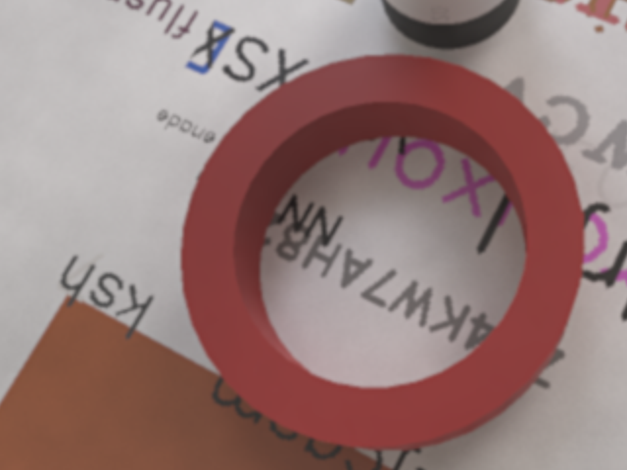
Question: the depth at pixel (343, 173), in meters?
Answer: 0.245

Question: the depth at pixel (404, 302), in meters?
Answer: 0.230

Question: the depth at pixel (265, 104), in meters?
Answer: 0.230

